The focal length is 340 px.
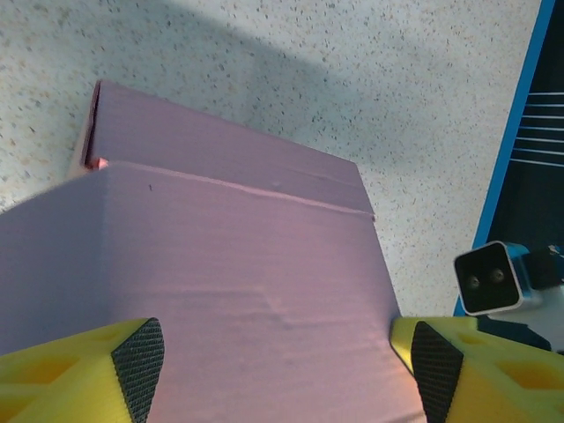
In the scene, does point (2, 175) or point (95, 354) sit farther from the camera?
point (2, 175)

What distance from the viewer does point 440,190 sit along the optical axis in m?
0.472

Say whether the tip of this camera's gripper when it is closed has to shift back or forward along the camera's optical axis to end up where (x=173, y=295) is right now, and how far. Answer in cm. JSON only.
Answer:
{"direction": "forward", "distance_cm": 2.4}

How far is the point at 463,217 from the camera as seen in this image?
531mm

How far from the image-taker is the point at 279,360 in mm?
128

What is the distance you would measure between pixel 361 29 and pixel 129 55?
0.214 meters

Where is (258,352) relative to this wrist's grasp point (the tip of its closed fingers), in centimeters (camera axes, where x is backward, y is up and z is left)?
(-3.2, -1.7, 1.0)

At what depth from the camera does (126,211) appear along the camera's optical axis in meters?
0.122

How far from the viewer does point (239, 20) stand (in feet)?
0.824

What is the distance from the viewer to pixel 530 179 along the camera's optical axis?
1.863 feet

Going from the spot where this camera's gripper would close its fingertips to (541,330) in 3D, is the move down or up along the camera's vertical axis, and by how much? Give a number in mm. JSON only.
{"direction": "down", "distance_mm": 34}

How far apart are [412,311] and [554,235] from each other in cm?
26.4

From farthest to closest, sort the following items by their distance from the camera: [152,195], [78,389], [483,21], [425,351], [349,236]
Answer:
[483,21] → [349,236] → [152,195] → [425,351] → [78,389]

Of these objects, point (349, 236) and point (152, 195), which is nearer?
point (152, 195)

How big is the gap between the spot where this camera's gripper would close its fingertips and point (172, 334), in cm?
4.2

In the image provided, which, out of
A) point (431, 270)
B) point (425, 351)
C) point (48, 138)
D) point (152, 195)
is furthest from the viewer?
point (431, 270)

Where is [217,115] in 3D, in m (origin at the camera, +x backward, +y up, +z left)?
(-0.260, 0.073, 0.049)

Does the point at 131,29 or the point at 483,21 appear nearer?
the point at 131,29

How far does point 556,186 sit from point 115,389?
0.671 meters

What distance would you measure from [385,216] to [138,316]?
1.150ft

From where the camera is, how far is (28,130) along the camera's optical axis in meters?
0.197

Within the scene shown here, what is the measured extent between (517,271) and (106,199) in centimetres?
22.4

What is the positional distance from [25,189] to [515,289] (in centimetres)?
29.9

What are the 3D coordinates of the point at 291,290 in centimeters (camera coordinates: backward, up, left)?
(-14.5, -3.4, -0.4)

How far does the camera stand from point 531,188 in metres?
0.566

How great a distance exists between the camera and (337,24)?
0.303m

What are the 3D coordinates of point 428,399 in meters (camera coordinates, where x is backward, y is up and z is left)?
(-0.084, -0.046, -0.036)
